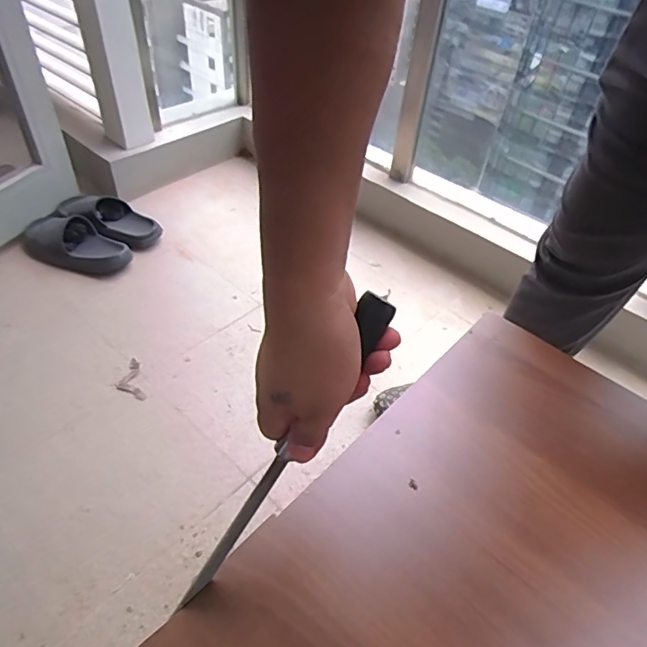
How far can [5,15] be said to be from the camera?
3.569 ft

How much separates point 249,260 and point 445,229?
48.5cm

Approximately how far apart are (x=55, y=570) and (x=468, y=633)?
597 millimetres

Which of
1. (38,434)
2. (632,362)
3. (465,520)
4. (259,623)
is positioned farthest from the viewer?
(632,362)

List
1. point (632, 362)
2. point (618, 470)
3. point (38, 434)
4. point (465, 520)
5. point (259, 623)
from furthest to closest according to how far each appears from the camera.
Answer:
1. point (632, 362)
2. point (38, 434)
3. point (618, 470)
4. point (465, 520)
5. point (259, 623)

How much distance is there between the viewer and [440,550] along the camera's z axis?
15.89 inches

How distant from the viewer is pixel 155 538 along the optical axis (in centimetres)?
74.7

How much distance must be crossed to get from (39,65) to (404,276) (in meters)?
1.004

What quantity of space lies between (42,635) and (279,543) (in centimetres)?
47.6

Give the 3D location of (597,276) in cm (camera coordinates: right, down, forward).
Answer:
(33.6, -5.8, 61.2)

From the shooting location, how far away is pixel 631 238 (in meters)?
0.561

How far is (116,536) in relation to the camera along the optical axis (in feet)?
2.431

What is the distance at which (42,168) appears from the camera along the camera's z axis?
1145mm

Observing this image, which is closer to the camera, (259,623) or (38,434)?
(259,623)

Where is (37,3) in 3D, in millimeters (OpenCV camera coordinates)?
(-645, -721, 1124)

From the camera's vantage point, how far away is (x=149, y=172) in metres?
1.307

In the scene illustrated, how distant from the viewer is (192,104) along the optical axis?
1.418m

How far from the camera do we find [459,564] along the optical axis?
0.399 meters

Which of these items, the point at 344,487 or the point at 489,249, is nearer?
the point at 344,487

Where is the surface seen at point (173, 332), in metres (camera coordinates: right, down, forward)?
(-0.308, 0.018, 1.025)

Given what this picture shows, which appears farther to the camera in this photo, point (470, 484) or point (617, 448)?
point (617, 448)

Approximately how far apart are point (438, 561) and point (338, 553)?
8.1cm

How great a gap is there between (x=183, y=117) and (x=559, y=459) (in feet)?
4.332
